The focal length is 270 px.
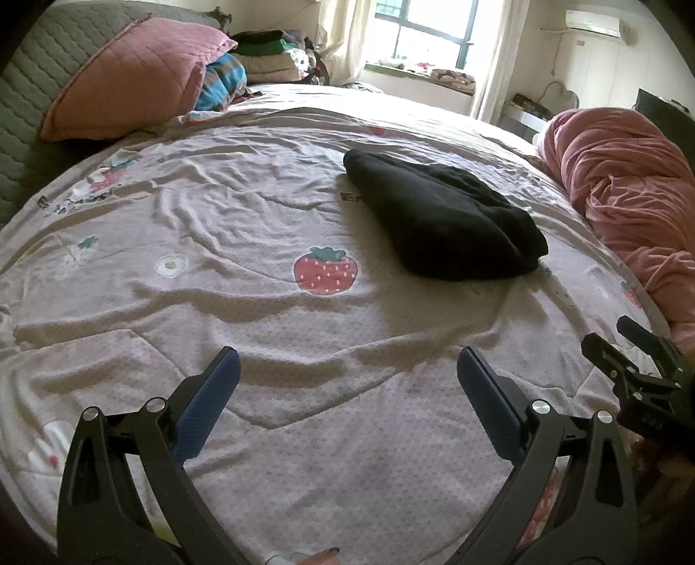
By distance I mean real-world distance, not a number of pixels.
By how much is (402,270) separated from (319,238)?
9.2 cm

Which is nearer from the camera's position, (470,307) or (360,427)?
(360,427)

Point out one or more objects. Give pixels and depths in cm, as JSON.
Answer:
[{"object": "bed", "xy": [260, 434], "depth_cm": 12.5}]

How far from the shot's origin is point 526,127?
2.10 metres

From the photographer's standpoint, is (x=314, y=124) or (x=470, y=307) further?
(x=314, y=124)

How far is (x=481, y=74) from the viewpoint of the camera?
198.0cm

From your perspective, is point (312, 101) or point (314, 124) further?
point (312, 101)

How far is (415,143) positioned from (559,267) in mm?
429

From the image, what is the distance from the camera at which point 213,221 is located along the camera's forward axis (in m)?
0.27

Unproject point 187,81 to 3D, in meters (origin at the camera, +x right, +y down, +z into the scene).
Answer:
(-0.383, -0.470, 0.426)

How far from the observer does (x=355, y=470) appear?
0.12m

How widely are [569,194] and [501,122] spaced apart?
252.1cm

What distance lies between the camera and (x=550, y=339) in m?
0.20

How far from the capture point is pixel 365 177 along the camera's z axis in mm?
317

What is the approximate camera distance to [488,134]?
3.449 ft

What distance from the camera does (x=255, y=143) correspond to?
1.479ft

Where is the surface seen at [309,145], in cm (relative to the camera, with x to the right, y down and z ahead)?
(-7.1, -25.1, 46.5)

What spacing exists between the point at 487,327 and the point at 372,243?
0.14 metres
